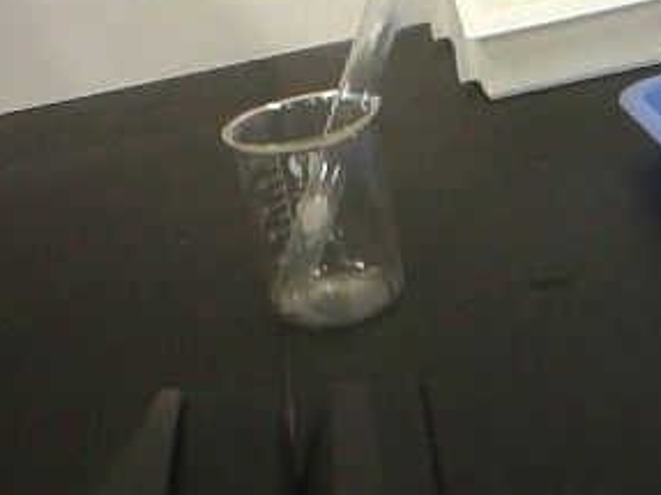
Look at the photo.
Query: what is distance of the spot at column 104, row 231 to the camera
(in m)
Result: 0.729 metres
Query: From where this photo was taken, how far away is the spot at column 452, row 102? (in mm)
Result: 820 millimetres
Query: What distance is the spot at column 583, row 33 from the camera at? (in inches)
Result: 31.0 inches
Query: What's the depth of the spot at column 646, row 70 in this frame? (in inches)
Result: 31.4 inches
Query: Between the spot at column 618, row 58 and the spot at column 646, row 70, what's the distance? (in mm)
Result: 21 millimetres
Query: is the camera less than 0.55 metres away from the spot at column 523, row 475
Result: yes
